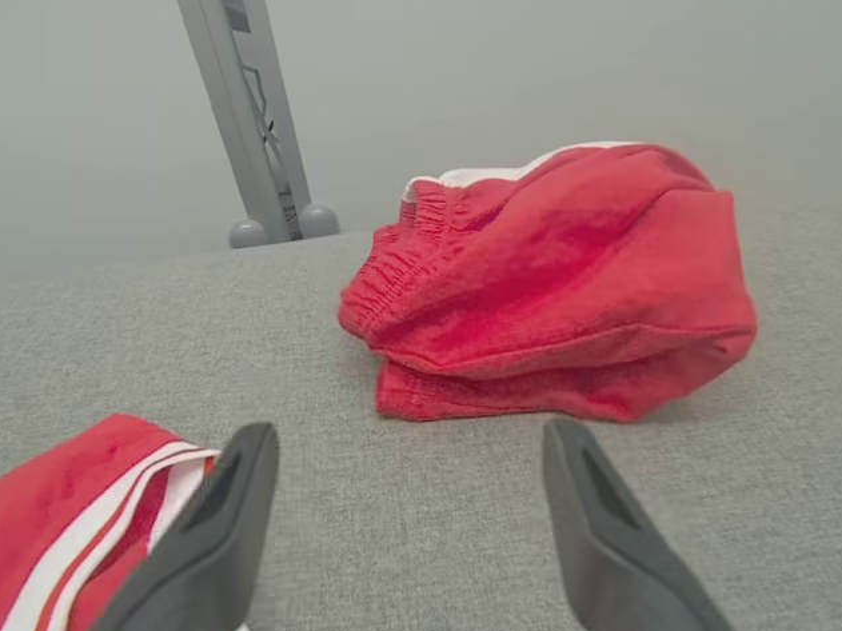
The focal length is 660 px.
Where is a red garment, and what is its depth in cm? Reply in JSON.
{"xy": [547, 291], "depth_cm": 23.7}
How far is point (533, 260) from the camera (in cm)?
23.4
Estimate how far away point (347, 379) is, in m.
0.268
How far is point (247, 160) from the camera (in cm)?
62.9
